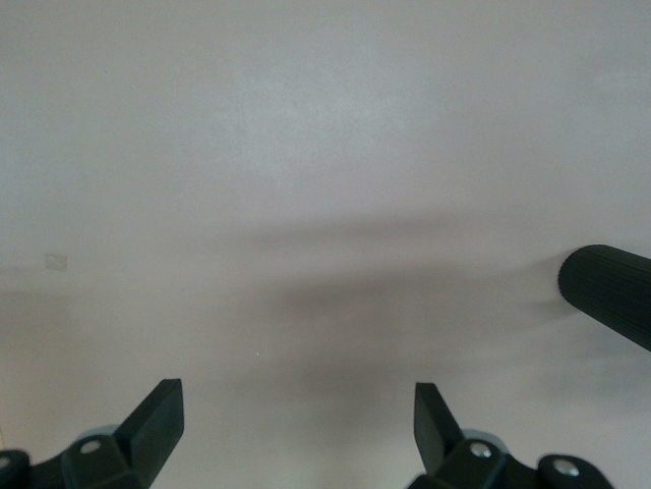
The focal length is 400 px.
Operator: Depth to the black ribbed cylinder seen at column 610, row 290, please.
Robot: 44.2 cm
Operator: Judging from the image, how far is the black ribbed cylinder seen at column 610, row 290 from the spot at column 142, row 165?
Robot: 58.6 cm
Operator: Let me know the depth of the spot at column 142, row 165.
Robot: 50.8 cm
